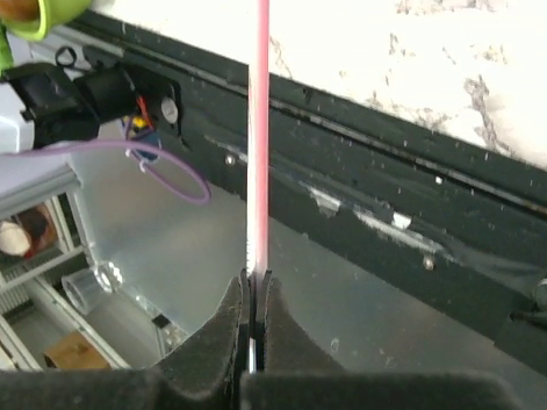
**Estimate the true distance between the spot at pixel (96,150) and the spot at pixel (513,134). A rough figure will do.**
Measured in 3D, the distance from the spot at pixel (96,150) to the spot at pixel (513,134) is 64 cm.

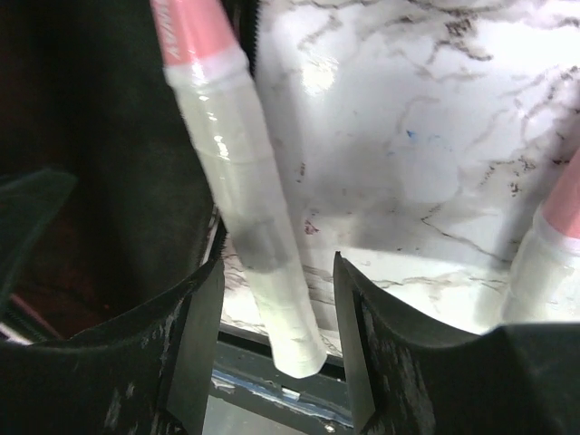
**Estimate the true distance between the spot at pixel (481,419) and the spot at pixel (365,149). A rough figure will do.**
Measured in 3D, the distance from the spot at pixel (481,419) to the spot at pixel (365,149) is 10 cm.

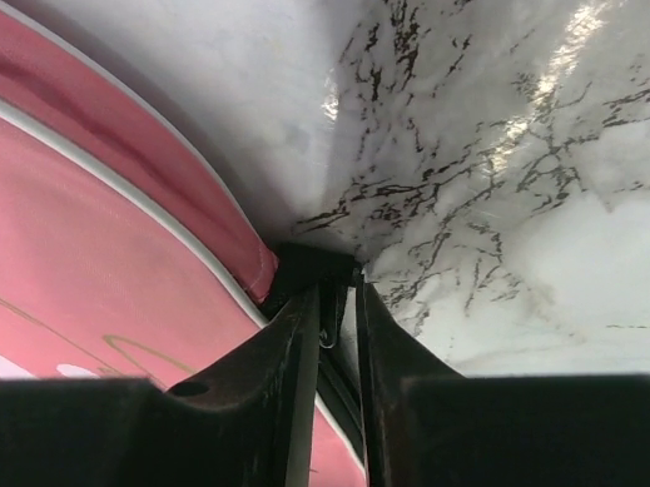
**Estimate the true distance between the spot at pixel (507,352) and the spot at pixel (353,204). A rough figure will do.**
Measured in 3D, the distance from the spot at pixel (507,352) to the spot at pixel (353,204) is 9 cm.

